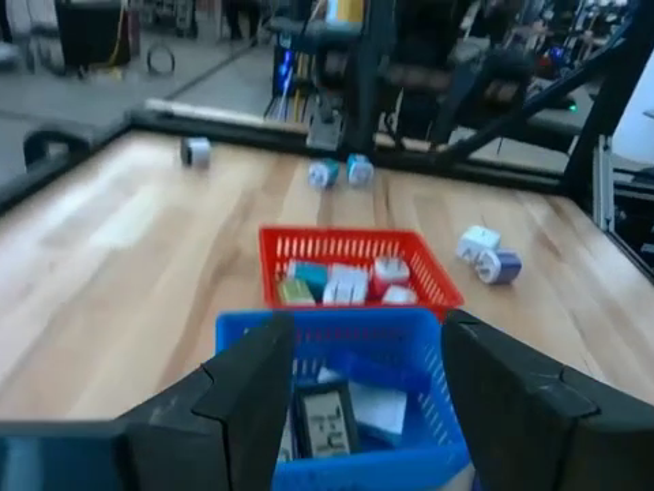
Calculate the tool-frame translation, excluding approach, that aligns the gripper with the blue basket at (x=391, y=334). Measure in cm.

right: 3 / down: 11

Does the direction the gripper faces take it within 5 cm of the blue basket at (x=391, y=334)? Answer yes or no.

no

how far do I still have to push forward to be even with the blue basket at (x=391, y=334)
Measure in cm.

19

